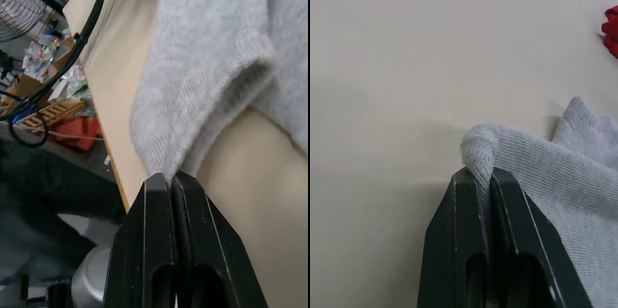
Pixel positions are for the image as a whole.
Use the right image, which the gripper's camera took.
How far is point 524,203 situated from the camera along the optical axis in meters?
0.07

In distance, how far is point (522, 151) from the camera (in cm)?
10.0

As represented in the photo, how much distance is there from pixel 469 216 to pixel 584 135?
5.52 inches

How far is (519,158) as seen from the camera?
101 millimetres

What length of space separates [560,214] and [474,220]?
63 mm

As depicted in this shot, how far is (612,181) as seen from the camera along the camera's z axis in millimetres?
122

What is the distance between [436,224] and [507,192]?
0.02m

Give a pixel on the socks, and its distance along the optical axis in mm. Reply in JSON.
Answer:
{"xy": [579, 193], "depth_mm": 113}

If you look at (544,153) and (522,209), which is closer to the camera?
(522,209)

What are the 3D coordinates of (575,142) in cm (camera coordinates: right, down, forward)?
(7.0, -0.8, 16.3)

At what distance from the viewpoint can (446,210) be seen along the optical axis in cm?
6.7

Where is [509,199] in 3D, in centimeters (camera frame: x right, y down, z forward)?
(1.2, 1.2, 7.0)

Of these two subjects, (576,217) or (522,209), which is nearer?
(522,209)

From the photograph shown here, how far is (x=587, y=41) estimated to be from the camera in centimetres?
32.5

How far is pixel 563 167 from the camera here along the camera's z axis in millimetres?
108

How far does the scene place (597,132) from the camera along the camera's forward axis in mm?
186

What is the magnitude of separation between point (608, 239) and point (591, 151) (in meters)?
0.07

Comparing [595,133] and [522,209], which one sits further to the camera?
[595,133]
